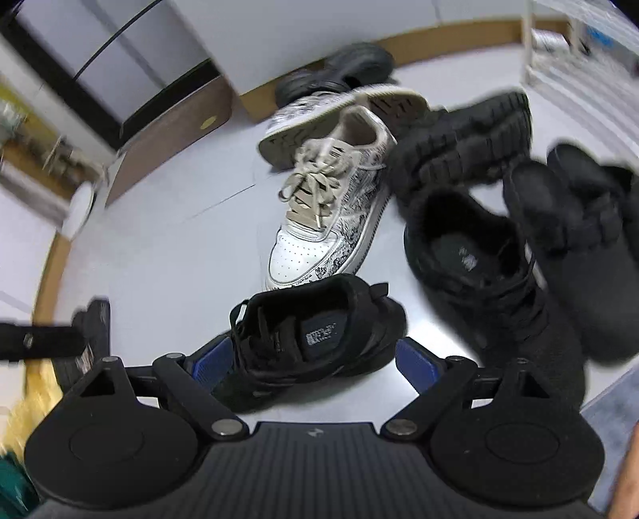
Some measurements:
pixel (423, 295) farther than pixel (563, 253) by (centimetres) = 10.8
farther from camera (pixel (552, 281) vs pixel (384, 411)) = pixel (384, 411)
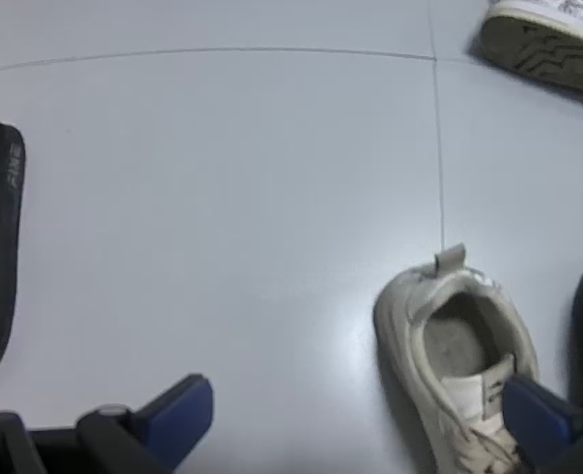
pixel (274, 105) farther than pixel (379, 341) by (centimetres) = 7.5
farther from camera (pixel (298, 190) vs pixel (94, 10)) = pixel (94, 10)
